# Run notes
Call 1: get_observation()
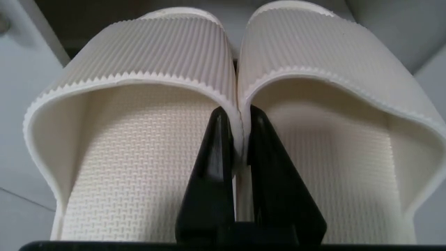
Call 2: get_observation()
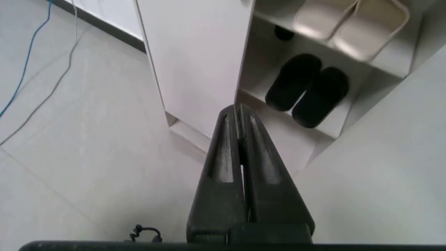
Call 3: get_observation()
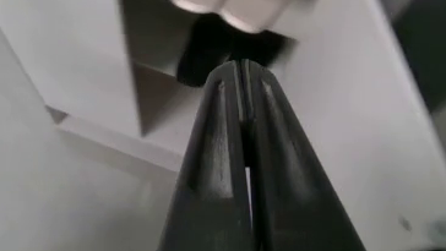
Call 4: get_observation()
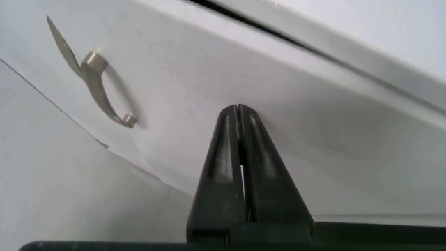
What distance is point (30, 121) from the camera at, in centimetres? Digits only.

79.1

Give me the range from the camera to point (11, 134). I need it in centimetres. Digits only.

76.8

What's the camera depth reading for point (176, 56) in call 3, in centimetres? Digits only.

75.8

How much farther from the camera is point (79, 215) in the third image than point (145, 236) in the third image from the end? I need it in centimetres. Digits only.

23.9

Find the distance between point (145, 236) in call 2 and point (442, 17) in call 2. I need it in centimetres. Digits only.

86.4

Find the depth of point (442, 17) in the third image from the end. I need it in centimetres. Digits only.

33.8

